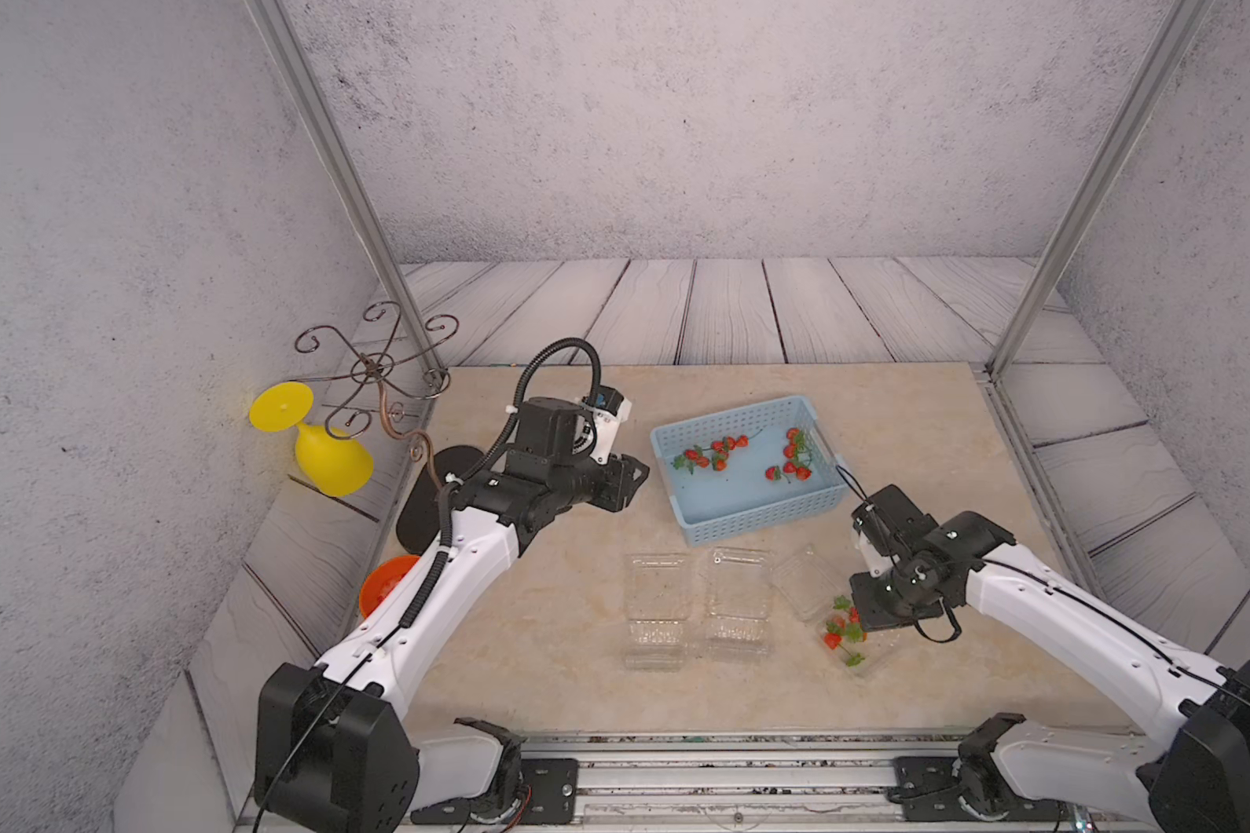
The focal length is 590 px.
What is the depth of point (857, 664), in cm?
83.6
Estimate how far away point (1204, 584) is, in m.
0.790
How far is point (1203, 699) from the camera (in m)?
0.416
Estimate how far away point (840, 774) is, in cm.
77.3
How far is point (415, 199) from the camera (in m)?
0.990
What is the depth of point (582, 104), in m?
0.882
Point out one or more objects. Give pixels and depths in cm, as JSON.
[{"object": "yellow plastic goblet", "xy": [332, 462], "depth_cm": 78.9}, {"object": "dark wire jewellery stand", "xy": [377, 363], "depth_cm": 80.2}, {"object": "aluminium base rail", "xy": [688, 776], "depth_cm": 76.0}]
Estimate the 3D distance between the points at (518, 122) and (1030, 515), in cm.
104.8
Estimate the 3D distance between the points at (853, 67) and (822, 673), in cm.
86.3
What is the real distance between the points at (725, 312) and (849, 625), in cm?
61.5
